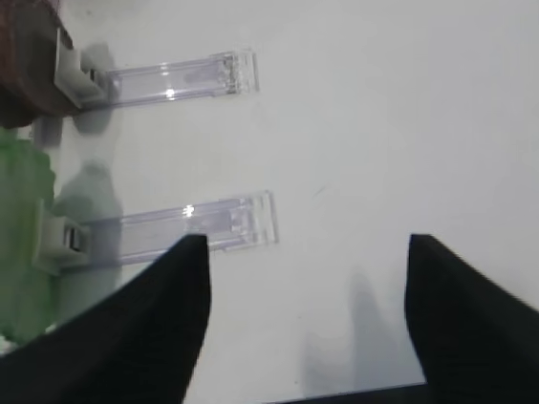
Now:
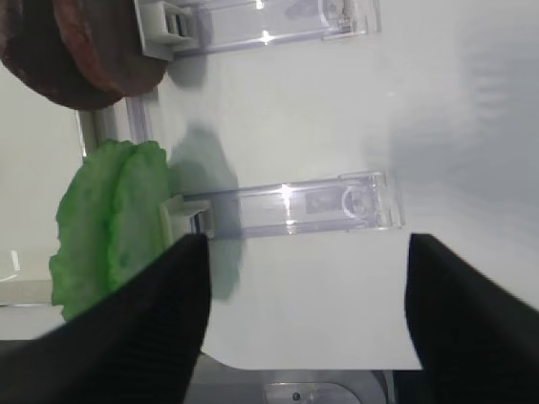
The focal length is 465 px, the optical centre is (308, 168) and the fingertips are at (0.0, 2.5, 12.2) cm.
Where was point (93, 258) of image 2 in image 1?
out of view
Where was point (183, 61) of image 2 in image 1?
[89, 113]
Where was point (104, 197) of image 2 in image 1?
out of view
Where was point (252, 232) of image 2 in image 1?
[128, 259]
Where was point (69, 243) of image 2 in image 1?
out of view
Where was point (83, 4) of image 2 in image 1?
[13, 19]
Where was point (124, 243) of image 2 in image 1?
out of view
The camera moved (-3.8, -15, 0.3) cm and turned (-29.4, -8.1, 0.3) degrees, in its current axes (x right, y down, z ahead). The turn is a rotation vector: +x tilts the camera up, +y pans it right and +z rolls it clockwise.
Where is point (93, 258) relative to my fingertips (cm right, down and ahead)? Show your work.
Same point in image 1: out of view, so can't triangulate
Estimated depth ≈ 21.7 cm
Right of the camera ≈ -9.9 cm
Down from the camera ≈ 4.1 cm
Offset = (right, down, depth) − fingertips = (-9.9, 4.1, 21.7) − (0.0, 2.5, 12.2) = (-9.9, 1.6, 9.5) cm
Between the fingers? no
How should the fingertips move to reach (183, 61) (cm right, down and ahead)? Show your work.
Same point in image 1: (89, 113)
Lens distortion: small
Corrected for the turn = (89, 113) rotated by (29.4, 8.1, -0.3) degrees = (127, -157)
Parallax in y = -157 − 61 = -218 px
Pixels from centre = -157 − 168 = -325 px
Depth = (focal length × move down − pixels from centre × move ahead) / parallax = (465 × (-15) − (-325) × 0.3) / (-218) = (-6975 − (-97.5)) / (-218) = -6877.5 / (-218) = 31.5 cm
Right of the camera = (x − centre x) × depth / focal length = (183 − 308) × 31.5 / 465 = -8.5 cm
Down from the camera = (y − centre y) × depth / focal length = (61 − 168) × 31.5 / 465 = -7.2 cm
Offset = (right, down, depth) − fingertips = (-8.5, -7.2, 31.5) − (0.0, 2.5, 12.2) = (-8.5, -9.7, 19.3) cm
Between the fingers? no
